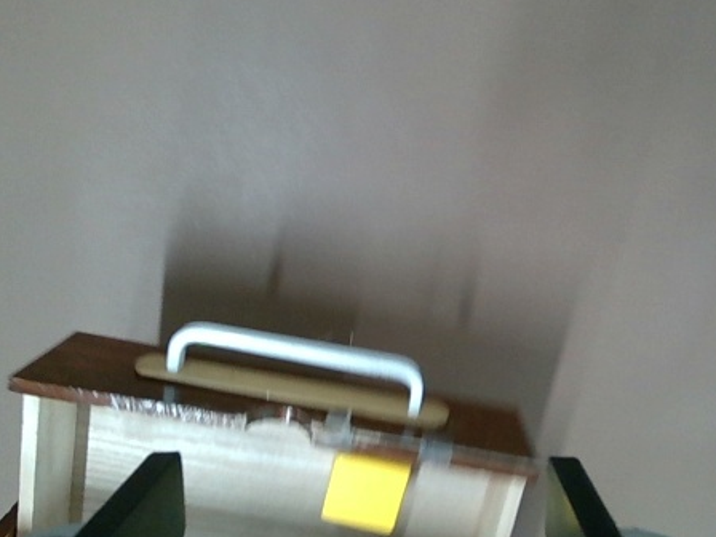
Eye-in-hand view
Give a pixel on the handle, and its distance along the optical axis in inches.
298,349, 15.7 inches
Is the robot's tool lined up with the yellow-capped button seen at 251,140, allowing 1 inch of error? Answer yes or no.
No yellow-capped button in this image.
